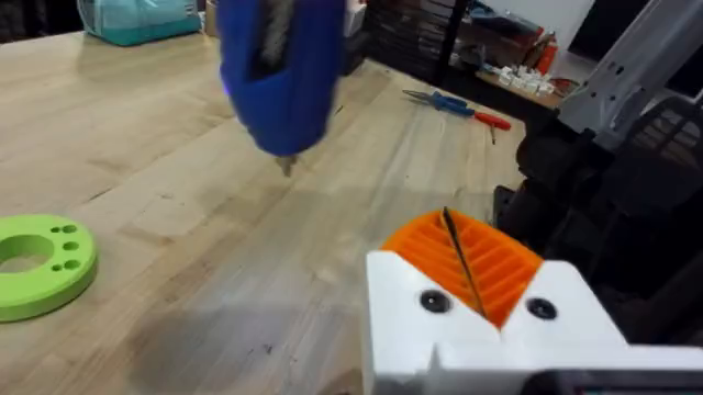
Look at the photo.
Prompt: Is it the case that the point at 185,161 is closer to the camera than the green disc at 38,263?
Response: no

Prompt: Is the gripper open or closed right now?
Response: The gripper is closed.

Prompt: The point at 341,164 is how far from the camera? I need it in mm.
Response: 536

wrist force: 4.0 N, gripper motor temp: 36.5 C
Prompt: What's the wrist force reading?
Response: 4.0 N

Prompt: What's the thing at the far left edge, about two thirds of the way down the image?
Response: A green disc with holes

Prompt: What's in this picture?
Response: A wrist-camera view of a light wooden workbench with a white and orange gripper at the lower right, a blurry blue object above the table, and some tools and parts around it.

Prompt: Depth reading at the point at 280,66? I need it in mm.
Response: 130

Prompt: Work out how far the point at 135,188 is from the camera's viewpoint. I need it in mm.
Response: 390

